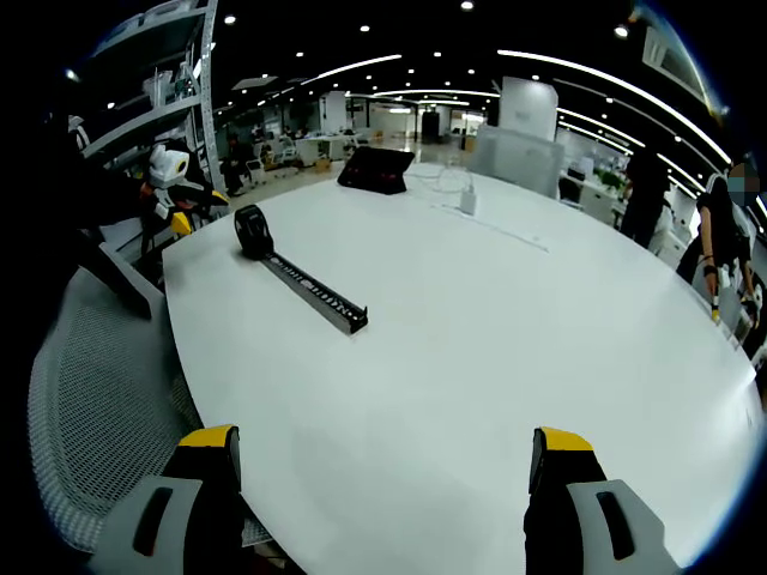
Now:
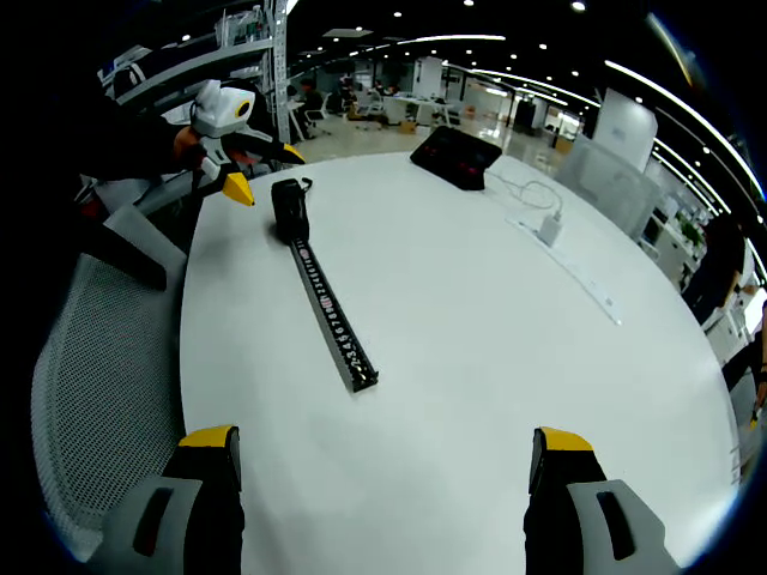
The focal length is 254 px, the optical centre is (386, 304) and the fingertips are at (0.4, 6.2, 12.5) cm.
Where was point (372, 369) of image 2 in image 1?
[359, 310]
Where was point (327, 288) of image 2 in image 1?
[303, 274]
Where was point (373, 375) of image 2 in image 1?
[363, 315]
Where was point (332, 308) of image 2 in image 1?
[313, 285]
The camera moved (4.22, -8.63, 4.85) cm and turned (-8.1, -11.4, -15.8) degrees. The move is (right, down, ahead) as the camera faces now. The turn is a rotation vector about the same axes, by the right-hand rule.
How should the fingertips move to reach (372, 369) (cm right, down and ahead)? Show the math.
Same point in image 1: (359, 310)
Lens distortion: small
Corrected for the turn = (359, 310) rotated by (8.1, 11.4, 15.8) degrees = (413, 274)
Parallax in y = 274 - 369 = -95 px
Pixels from centre = 274 - 304 = -30 px
Depth = (focal length × move down - pixels from centre × move ahead) / parallax = (254 × (-8.63) - (-30) × 4.85) / (-95) = (-2192.02 - (-145.5)) / (-95) = -2046.52 / (-95) = 21.5 cm
Right of the camera ≈ -1.2 cm
Down from the camera ≈ 5.7 cm
From the fingertips = (right, down, depth) - fingertips = (-1.2, 5.7, 21.5) - (0.4, 6.2, 12.5) = (-1.6, -0.5, 9.0) cm
Is that point where the fingertips would close? no
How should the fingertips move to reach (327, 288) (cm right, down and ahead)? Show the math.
Same point in image 1: (303, 274)
Lens distortion: small
Corrected for the turn = (303, 274) rotated by (8.1, 11.4, 15.8) degrees = (370, 224)
Parallax in y = 224 - 288 = -64 px
Pixels from centre = 224 - 304 = -80 px
Depth = (focal length × move down - pixels from centre × move ahead) / parallax = (254 × (-8.63) - (-80) × 4.85) / (-64) = (-2192.02 - (-388)) / (-64) = -1804.02 / (-64) = 28.2 cm
Right of the camera = (x - centre x) × depth / focal length = (327 - 386) × 28.2 / 254 = -6.6 cm
Down from the camera = (y - centre y) × depth / focal length = (288 - 304) × 28.2 / 254 = -1.8 cm
From the fingertips = (right, down, depth) - fingertips = (-6.6, -1.8, 28.2) - (0.4, 6.2, 12.5) = (-7.0, -8.0, 15.7) cm
Is that point where the fingertips would close? no
